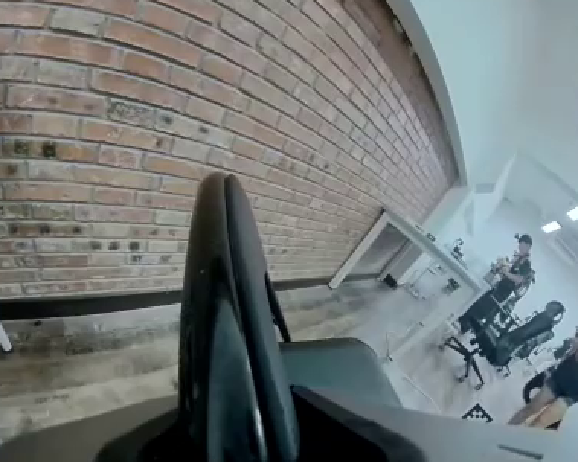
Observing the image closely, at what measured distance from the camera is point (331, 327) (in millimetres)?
1377

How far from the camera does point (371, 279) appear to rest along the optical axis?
247.4 centimetres

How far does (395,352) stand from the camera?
1.387 meters

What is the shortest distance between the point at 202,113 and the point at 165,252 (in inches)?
19.03

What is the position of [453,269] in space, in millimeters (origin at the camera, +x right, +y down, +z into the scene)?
(978, 188, 1227)

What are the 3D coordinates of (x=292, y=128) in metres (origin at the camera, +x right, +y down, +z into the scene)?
(0.015, -0.354, 0.791)

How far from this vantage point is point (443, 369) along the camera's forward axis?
1647 mm

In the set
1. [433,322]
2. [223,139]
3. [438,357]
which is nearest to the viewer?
[223,139]

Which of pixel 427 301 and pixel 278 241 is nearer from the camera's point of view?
pixel 278 241

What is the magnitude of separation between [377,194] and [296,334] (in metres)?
0.972

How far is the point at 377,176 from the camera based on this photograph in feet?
4.260

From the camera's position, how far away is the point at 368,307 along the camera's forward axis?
187.9 cm

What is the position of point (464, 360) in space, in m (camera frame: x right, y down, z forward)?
(1.867, 1.232, 1.876)

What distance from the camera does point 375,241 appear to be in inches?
76.05

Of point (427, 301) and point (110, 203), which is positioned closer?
point (110, 203)

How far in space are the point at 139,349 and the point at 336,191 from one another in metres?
1.111

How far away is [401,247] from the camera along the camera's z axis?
8.273ft

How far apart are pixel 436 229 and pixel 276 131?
7.711 ft

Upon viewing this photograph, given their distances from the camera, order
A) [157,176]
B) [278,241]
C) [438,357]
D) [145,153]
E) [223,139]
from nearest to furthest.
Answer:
1. [145,153]
2. [157,176]
3. [223,139]
4. [278,241]
5. [438,357]

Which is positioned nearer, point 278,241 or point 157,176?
point 157,176

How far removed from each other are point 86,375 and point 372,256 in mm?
2206

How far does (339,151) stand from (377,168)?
36.5 cm

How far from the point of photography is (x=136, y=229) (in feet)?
2.089
